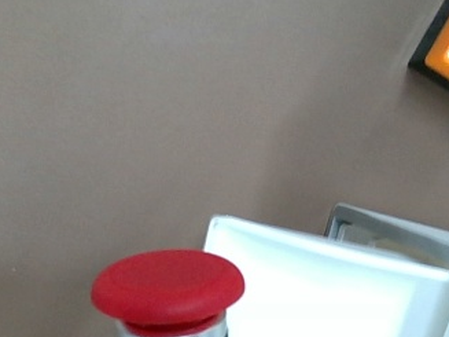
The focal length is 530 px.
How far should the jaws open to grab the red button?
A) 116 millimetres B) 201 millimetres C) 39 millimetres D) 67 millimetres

C) 39 millimetres

